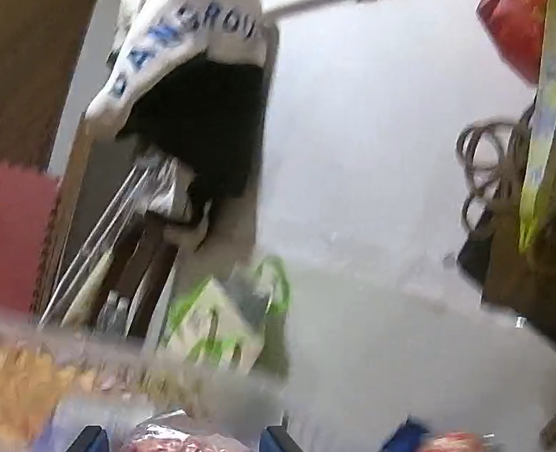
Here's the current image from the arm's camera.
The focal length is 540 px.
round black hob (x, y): not in the image
white wall (x, y): x=362, y=209
